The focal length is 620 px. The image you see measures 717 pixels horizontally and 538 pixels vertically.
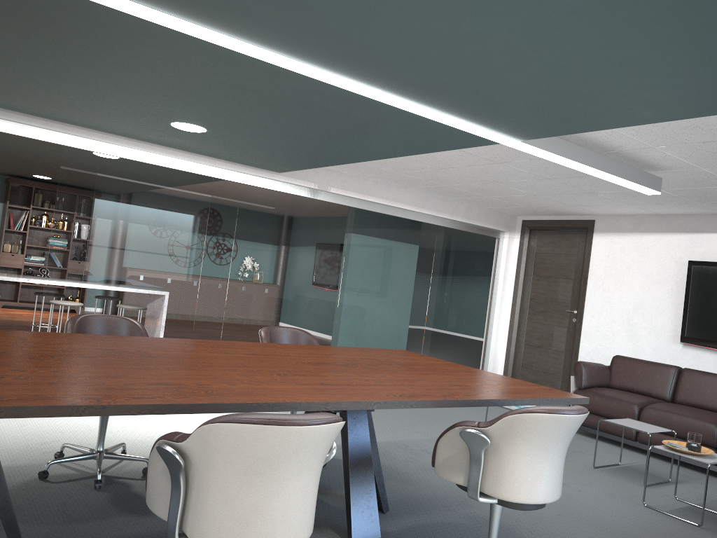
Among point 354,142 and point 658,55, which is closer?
point 658,55

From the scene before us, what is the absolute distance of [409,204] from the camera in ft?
22.7

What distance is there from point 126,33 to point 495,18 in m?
1.56

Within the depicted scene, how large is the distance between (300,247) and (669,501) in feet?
12.6

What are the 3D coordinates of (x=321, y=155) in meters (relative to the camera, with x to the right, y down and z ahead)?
(-0.29, -0.87, 4.80)

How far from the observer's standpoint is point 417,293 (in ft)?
23.6

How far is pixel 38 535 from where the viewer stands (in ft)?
7.75

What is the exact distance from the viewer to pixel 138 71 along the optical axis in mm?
3170

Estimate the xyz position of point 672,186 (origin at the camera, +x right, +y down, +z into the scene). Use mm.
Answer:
(2544, -666, 5030)

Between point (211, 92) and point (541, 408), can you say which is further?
point (211, 92)

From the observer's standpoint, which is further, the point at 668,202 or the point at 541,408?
the point at 668,202

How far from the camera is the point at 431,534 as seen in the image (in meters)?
2.86

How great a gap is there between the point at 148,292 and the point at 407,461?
9.01 ft

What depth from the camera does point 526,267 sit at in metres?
7.84

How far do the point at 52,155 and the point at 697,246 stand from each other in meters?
6.76

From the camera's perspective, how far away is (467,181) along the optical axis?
5.99 meters

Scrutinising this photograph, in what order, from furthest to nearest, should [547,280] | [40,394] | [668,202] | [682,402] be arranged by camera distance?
[547,280] → [668,202] → [682,402] → [40,394]

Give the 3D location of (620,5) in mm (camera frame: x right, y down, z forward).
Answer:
(783, -787, 1855)

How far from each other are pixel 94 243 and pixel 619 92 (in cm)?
414

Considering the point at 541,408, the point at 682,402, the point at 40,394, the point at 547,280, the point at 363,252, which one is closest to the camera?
the point at 40,394

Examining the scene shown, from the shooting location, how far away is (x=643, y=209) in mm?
6237

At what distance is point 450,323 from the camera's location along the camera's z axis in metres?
7.54

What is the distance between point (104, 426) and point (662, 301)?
5.48 m
